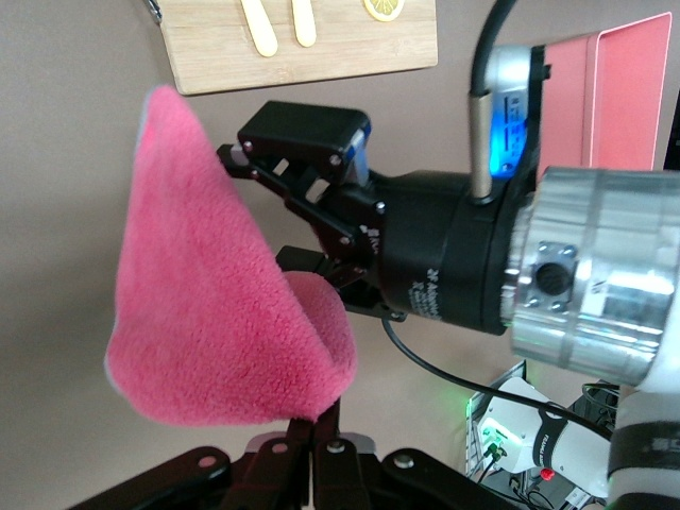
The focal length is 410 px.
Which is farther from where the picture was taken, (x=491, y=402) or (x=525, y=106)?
(x=491, y=402)

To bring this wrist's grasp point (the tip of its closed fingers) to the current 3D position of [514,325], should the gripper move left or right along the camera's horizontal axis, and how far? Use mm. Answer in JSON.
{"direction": "right", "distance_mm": 87}

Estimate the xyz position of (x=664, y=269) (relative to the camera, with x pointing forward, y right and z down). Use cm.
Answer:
(14.9, 11.7, 0.4)

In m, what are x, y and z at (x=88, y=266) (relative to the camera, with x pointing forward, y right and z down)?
(0.384, -0.239, 0.006)

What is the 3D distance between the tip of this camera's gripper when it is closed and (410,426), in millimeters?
631

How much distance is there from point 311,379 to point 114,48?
0.362 metres

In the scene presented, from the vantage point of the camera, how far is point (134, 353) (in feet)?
0.522

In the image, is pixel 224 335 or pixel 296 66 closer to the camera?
pixel 224 335

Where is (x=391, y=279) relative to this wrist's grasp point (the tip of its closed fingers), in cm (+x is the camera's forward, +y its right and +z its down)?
(4.8, 3.5, -5.2)

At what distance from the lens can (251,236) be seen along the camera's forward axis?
0.181 metres

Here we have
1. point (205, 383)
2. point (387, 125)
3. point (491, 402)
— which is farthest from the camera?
point (491, 402)

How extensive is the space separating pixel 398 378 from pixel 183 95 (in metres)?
0.522

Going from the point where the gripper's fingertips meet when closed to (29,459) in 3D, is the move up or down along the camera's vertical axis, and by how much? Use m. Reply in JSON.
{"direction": "down", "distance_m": 0.131}

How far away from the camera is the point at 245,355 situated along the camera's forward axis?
0.150 metres

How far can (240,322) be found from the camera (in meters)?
0.158

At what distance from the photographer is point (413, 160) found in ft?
1.923

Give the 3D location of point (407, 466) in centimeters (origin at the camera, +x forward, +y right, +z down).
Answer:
(10.6, 1.7, 5.4)

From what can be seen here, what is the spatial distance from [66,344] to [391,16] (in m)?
0.506

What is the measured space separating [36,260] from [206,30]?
26.0 cm

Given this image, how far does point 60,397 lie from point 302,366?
37.7 cm

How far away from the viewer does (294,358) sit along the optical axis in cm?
14.5

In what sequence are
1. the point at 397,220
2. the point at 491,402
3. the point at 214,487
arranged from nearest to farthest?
1. the point at 214,487
2. the point at 397,220
3. the point at 491,402

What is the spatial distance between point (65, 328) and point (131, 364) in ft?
0.965

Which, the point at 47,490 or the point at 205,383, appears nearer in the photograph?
the point at 205,383

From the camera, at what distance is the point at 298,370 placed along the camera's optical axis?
5.63 inches

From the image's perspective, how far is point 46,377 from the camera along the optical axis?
38.6cm

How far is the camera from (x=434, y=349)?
716 mm
